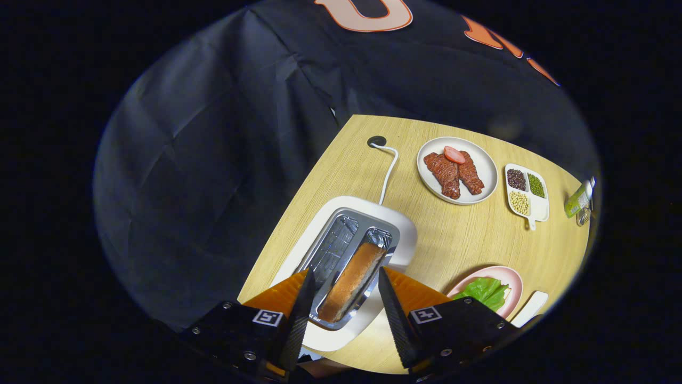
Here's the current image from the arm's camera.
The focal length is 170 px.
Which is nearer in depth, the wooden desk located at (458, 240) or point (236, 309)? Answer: Point (236, 309)
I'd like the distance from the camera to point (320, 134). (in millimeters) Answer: 866 mm
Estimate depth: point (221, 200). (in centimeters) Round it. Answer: 59 cm
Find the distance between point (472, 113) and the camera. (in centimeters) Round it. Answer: 43 cm
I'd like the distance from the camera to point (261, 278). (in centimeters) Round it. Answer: 38 cm
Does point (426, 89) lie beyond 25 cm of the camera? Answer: Yep
